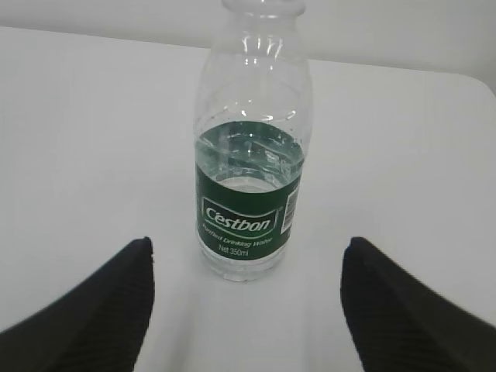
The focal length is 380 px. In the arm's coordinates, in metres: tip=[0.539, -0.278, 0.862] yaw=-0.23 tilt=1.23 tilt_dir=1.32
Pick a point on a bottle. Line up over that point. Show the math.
Bottle: pixel (238, 224)
Going straight down, the gripper lands: below the picture
Gap right in the picture: about 0.001 m
Gap up in the picture: about 0.052 m
Picture right, in the arm's axes = (cos(yaw), sin(yaw)) = (cos(-0.23), sin(-0.23)) = (0.974, -0.228)
Picture up, in the arm's axes = (-sin(yaw), cos(yaw)) = (0.228, 0.974)
Move = gap right * picture right + gap up * picture up = 0.001 * (0.974, -0.228) + 0.052 * (0.228, 0.974) = (0.013, 0.050) m
Target = tip + move = (0.539, -0.278) + (0.013, 0.050) = (0.552, -0.228) m
Distance to move = sqrt(0.013^2 + 0.050^2) = 0.052 m
Lined up to begin with (within 0.02 m)? 0.052 >= 0.02, so no
